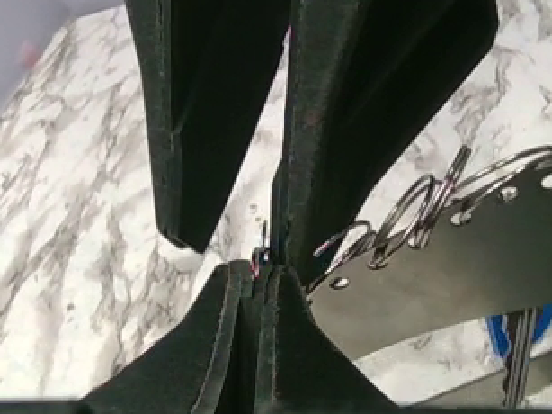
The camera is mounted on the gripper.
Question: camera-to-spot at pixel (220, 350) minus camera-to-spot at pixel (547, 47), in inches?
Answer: -16.2in

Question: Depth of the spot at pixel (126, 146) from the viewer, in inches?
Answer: 26.8in

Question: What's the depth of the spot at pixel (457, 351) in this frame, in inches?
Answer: 15.3in

